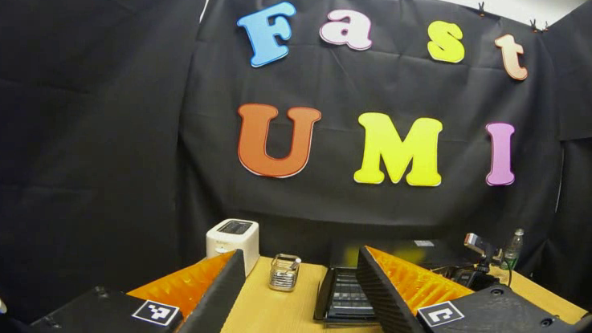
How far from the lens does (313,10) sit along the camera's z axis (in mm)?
927

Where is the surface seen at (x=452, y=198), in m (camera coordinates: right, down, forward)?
(0.577, 0.151, 0.824)

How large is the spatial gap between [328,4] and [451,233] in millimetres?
1212

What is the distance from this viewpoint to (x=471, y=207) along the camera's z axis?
0.810 meters

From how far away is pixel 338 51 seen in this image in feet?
3.006

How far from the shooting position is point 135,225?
0.732 metres

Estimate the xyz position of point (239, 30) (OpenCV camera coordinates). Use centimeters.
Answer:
(-25.3, -66.2, 94.6)

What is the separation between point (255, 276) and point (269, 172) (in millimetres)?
409

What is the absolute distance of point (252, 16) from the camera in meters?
0.938

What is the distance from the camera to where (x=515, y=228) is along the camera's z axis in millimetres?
769

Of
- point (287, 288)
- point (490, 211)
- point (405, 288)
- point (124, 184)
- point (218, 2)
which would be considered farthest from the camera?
point (218, 2)

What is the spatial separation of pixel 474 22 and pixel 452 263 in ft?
4.033

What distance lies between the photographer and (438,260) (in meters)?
0.490

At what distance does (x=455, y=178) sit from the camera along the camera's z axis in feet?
2.725

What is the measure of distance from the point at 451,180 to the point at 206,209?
931mm

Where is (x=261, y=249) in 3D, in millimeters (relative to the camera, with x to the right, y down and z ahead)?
(-124, 338, 873)

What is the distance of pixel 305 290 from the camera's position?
0.628 m

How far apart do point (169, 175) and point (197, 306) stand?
89.0 centimetres

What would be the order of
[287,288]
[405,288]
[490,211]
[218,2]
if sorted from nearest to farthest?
[405,288], [287,288], [490,211], [218,2]

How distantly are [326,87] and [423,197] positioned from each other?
1.936 ft

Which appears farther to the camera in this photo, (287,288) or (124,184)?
(124,184)

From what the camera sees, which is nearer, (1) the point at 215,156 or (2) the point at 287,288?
(2) the point at 287,288

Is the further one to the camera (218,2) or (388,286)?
(218,2)
